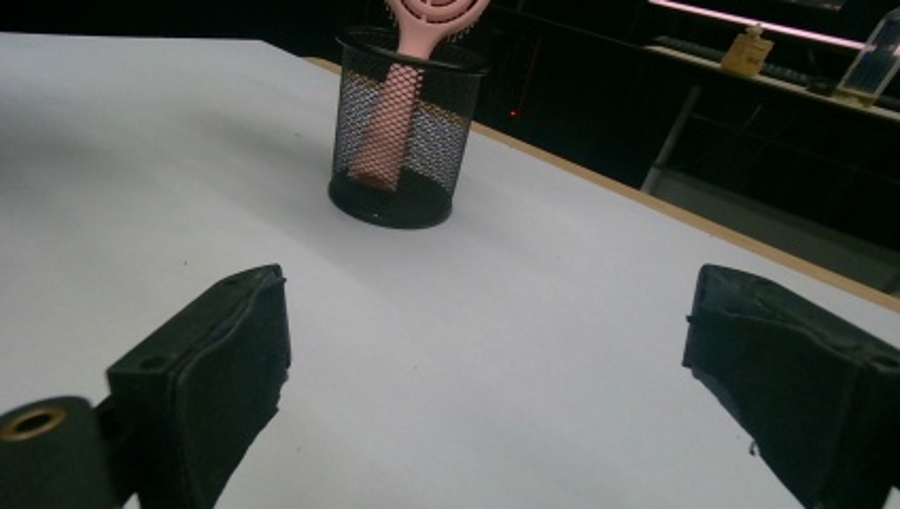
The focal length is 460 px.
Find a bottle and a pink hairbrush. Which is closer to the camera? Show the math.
Bottle: at (748, 51), depth ≈ 104.6 cm
Pink hairbrush: at (376, 162), depth ≈ 26.2 cm
Compare the depths: 26.2 < 104.6
Answer: pink hairbrush
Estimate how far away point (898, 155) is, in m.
1.288
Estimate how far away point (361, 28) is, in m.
0.282
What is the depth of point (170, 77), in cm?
42.3
